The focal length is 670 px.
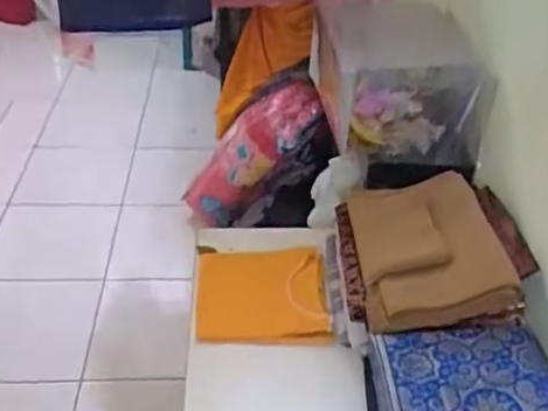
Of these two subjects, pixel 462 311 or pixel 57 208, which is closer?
pixel 462 311

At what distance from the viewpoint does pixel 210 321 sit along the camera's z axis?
1.251 metres

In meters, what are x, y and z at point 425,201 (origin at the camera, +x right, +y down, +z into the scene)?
(0.226, -0.006, 0.989)

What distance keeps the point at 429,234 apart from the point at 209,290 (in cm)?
44.6

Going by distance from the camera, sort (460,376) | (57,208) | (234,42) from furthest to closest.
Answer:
(57,208) > (234,42) > (460,376)

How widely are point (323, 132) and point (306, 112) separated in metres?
0.085

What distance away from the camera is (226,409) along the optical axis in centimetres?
90.7

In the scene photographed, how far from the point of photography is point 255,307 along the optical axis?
121.2 cm

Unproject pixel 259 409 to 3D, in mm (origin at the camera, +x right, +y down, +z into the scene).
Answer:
(-19, 276, 905)

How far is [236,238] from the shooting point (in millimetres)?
1203

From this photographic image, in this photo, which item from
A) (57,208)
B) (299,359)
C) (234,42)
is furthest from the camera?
(57,208)

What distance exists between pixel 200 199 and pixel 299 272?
1212mm

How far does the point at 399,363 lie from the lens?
2.804 feet

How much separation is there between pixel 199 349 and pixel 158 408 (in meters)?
0.917

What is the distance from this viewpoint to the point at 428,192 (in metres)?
1.008

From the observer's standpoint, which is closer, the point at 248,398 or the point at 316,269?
the point at 248,398

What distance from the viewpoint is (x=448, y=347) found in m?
0.873

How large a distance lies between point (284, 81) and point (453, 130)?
107.5 centimetres

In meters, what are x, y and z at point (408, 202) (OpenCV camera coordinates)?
(0.206, -0.004, 1.017)

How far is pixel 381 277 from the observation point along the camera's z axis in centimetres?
94.9

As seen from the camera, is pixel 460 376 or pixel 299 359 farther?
pixel 299 359

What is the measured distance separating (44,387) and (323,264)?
1.106m

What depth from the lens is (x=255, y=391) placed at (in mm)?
925
